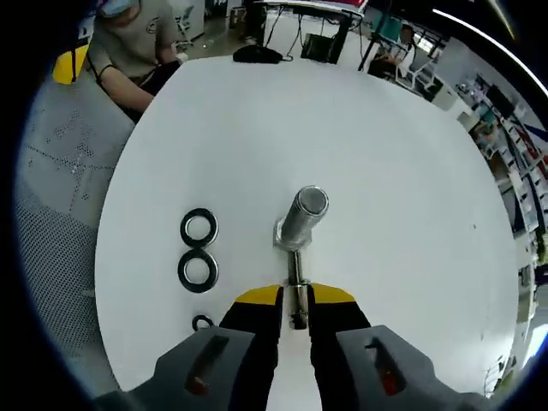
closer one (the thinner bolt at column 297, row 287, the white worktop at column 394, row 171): The thinner bolt
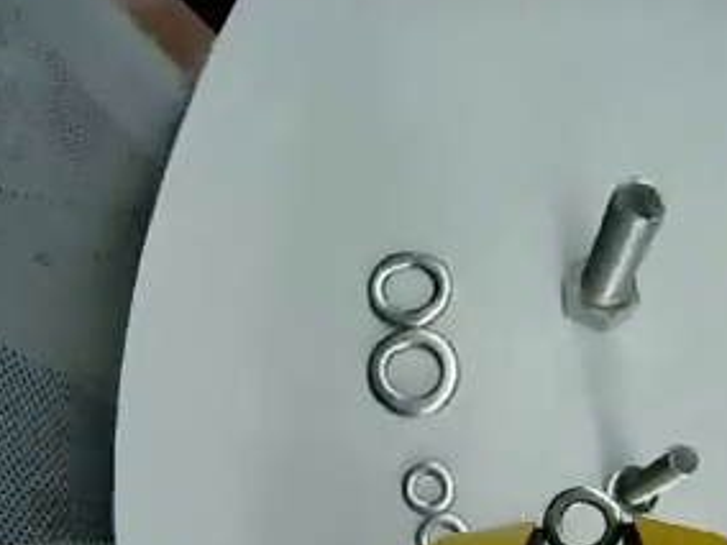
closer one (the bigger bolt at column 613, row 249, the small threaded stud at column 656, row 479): The small threaded stud
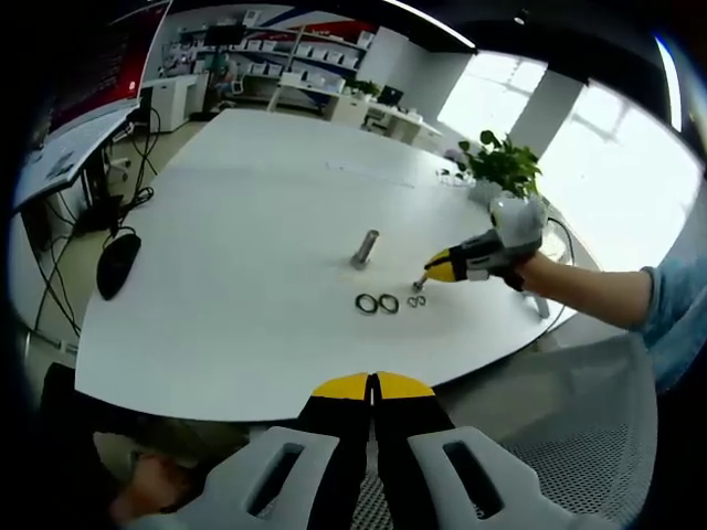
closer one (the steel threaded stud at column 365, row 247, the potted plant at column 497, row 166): The steel threaded stud
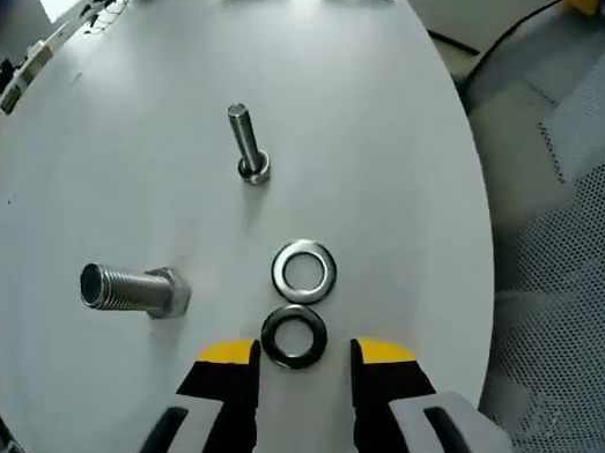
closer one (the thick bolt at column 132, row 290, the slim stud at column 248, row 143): The thick bolt
